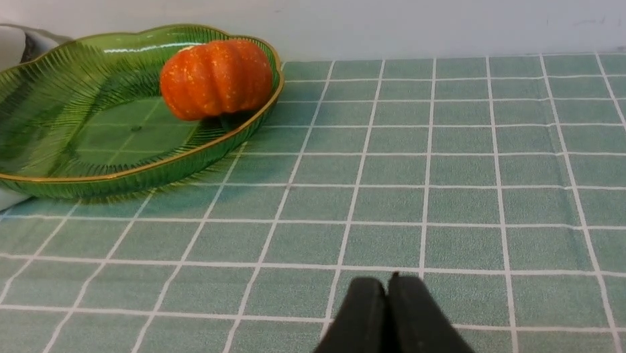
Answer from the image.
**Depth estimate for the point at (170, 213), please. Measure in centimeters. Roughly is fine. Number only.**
42

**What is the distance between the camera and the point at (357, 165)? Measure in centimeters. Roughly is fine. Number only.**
43

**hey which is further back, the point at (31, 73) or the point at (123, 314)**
point at (31, 73)

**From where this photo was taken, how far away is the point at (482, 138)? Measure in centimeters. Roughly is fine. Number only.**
44

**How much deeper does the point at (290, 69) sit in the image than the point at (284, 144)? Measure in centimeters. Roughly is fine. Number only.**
11

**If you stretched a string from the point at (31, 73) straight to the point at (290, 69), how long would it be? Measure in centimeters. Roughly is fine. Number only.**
22

